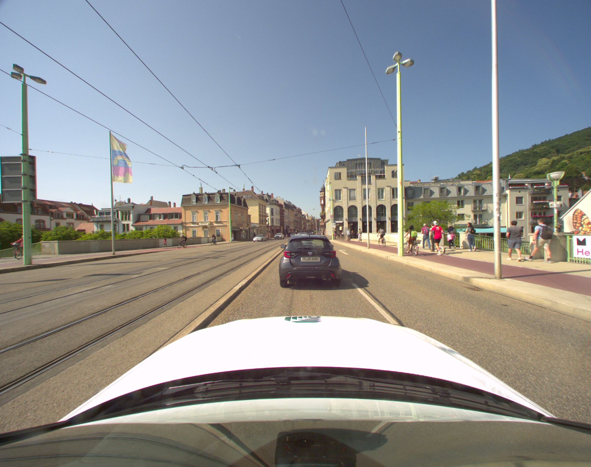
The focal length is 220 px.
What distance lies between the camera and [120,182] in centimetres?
1828

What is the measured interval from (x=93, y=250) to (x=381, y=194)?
144 feet

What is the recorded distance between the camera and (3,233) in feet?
129

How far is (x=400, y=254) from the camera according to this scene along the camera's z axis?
39.9 feet

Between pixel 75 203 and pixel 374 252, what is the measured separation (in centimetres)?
10568

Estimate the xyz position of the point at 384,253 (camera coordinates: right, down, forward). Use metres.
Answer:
(5.27, 1.30, 13.76)

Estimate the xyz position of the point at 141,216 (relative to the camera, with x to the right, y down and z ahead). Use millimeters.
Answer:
(-36877, -3602, 51537)

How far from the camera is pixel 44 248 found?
711 inches

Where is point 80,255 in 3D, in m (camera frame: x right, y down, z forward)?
(-17.63, 1.83, 17.82)

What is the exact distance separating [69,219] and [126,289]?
314ft

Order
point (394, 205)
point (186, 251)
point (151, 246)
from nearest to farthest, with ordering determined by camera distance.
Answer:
1. point (186, 251)
2. point (151, 246)
3. point (394, 205)

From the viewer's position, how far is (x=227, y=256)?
48.3ft

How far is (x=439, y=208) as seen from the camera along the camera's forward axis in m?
36.3

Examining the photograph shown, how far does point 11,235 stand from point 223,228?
36657 mm

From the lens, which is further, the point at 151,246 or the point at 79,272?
the point at 151,246

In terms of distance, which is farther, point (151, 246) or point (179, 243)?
point (179, 243)

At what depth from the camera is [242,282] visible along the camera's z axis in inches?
251

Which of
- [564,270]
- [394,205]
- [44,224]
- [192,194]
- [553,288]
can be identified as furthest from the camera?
[44,224]

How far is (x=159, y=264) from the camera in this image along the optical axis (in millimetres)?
11191

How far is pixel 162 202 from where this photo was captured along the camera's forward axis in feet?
259

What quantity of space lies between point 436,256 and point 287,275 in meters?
8.82

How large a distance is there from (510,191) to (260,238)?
47.6m

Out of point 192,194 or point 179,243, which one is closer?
point 179,243
